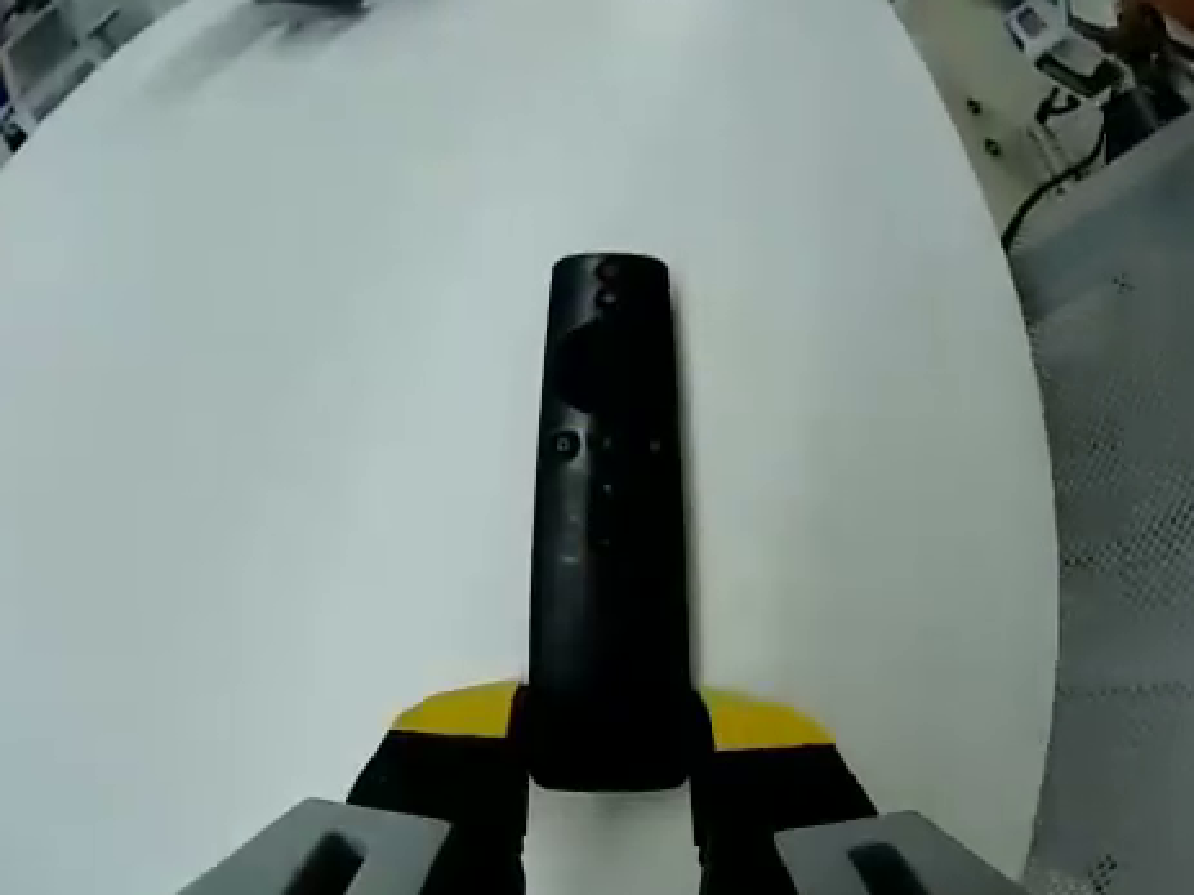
Looking at the long black remote control, how wide is it (inches)?
Answer: 1.3
Camera-to-long black remote control range (inches)?
Answer: 4.1
